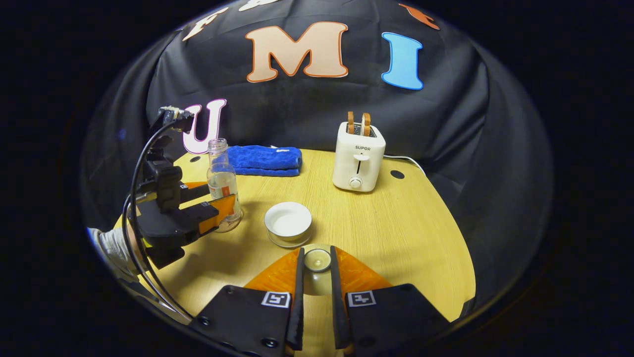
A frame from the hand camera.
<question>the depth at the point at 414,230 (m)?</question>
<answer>0.315</answer>
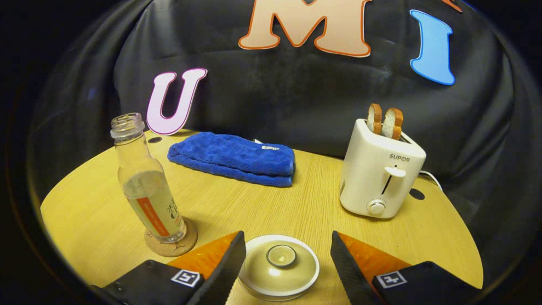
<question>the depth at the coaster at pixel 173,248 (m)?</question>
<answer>0.196</answer>
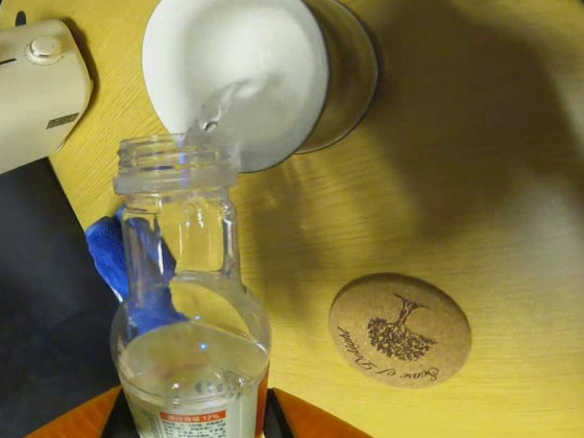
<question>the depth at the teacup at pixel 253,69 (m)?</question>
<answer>0.129</answer>
